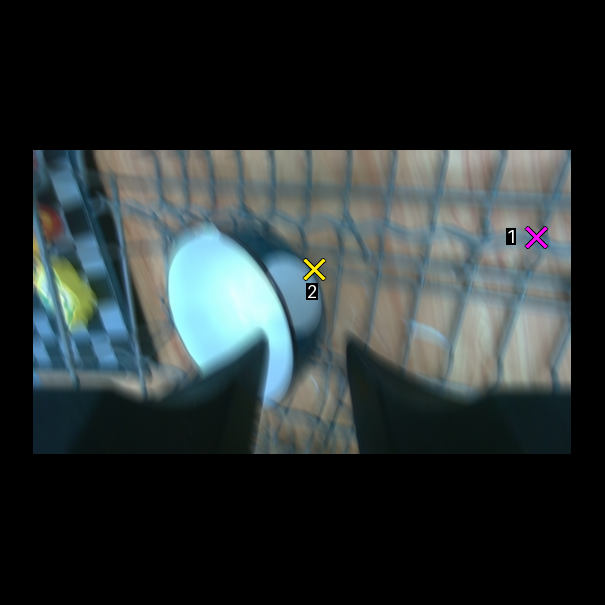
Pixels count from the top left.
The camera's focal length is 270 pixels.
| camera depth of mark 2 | 0.21 meters |
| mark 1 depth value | 0.15 meters |
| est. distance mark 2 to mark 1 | 0.14 meters |
